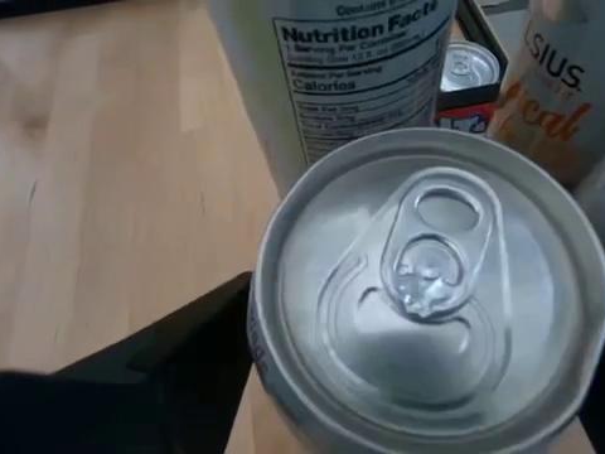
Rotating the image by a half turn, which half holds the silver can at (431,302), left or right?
left
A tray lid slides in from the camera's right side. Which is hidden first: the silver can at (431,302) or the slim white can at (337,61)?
the silver can
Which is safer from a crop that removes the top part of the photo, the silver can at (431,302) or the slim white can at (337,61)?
the silver can
